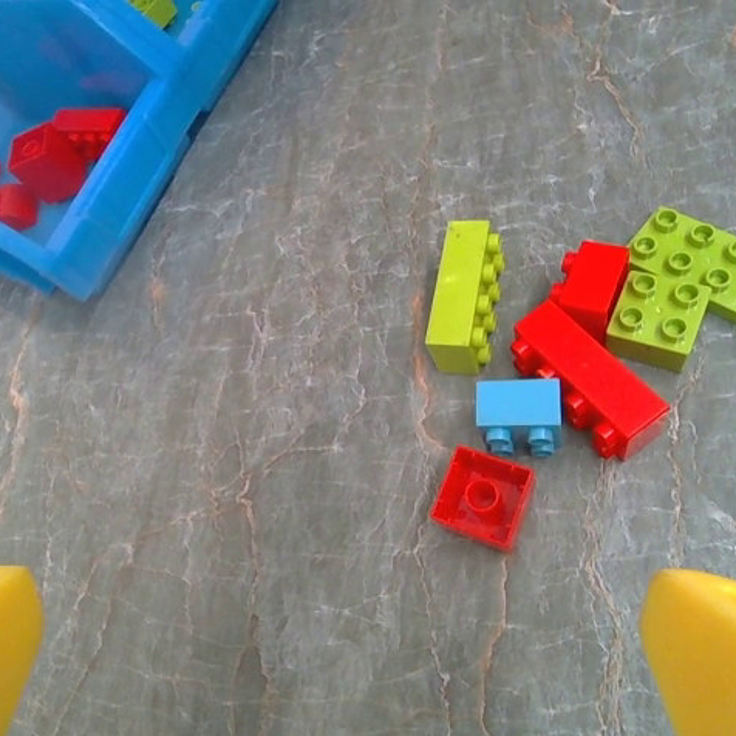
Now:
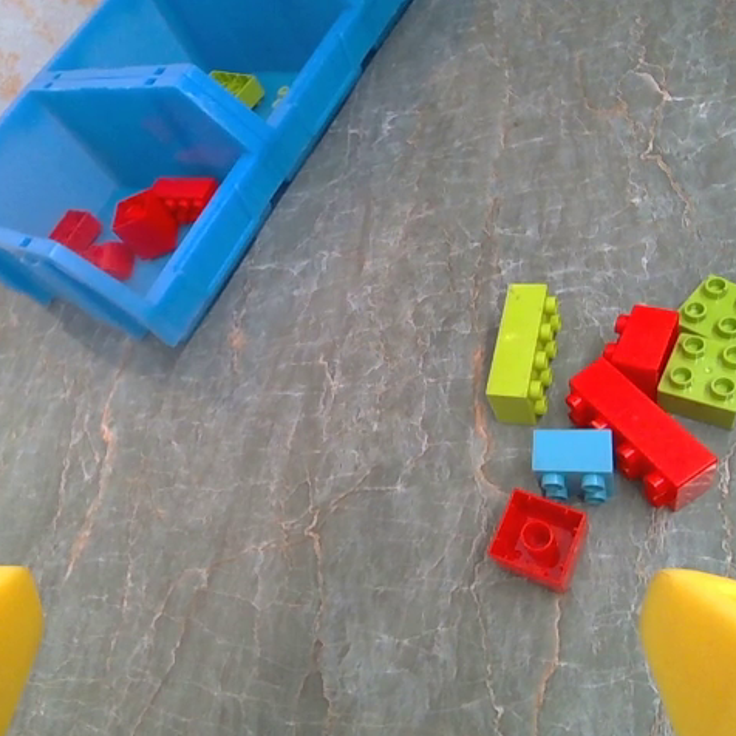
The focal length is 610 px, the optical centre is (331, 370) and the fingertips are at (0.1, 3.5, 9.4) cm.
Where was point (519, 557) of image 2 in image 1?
[464, 518]
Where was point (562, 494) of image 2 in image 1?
[507, 448]
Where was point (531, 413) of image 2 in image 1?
[473, 362]
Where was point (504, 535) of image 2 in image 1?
[448, 496]
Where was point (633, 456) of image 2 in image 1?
[581, 407]
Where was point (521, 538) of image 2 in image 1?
[466, 498]
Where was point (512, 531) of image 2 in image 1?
[456, 490]
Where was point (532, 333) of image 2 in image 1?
[474, 275]
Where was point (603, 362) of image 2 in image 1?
[550, 305]
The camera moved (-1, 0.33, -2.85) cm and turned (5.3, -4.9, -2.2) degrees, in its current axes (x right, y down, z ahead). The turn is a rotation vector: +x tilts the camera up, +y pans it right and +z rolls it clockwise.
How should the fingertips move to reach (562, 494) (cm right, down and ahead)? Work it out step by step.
Same point in image 1: (507, 448)
Lens distortion: small
Without the rotation = (507, 448) rotated by (-5.3, 4.9, 2.2) degrees = (564, 517)
Shift in y = 517 - 494 = 23 px
Pixels from centre = 517 - 370 = 147 px
Depth = (focal length * move down - pixels from centre * move ahead) / shift = (610 * 0.33 - 147 * (-2.85)) / 23 = (201.3 - (-418.95)) / 23 = 620.25 / 23 = 27.0 cm
Right of the camera = (x - centre x) * depth / focal length = (562 - 331) * 27.0 / 610 = 10.2 cm
Down from the camera = (y - centre y) * depth / focal length = (494 - 370) * 27.0 / 610 = 5.5 cm
From the fingertips = (right, down, depth) - fingertips = (10.2, 5.5, 27.0) - (0.1, 3.5, 9.4) = (10.1, 2.0, 17.6) cm
If I closed now, would that point be between the fingertips? no
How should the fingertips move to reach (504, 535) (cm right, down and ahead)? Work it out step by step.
Same point in image 1: (448, 496)
Lens distortion: small
Without the rotation = (448, 496) rotated by (-5.3, 4.9, 2.2) degrees = (500, 565)
Shift in y = 565 - 535 = 30 px
Pixels from centre = 565 - 370 = 195 px
Depth = (focal length * move down - pixels from centre * move ahead) / shift = (610 * 0.33 - 195 * (-2.85)) / 30 = (201.3 - (-555.75)) / 30 = 757.05 / 30 = 25.2 cm
Right of the camera = (x - centre x) * depth / focal length = (504 - 331) * 25.2 / 610 = 7.1 cm
Down from the camera = (y - centre y) * depth / focal length = (535 - 370) * 25.2 / 610 = 6.8 cm
From the fingertips = (right, down, depth) - fingertips = (7.1, 6.8, 25.2) - (0.1, 3.5, 9.4) = (7.0, 3.3, 15.8) cm
If I closed now, would that point be between the fingertips? no
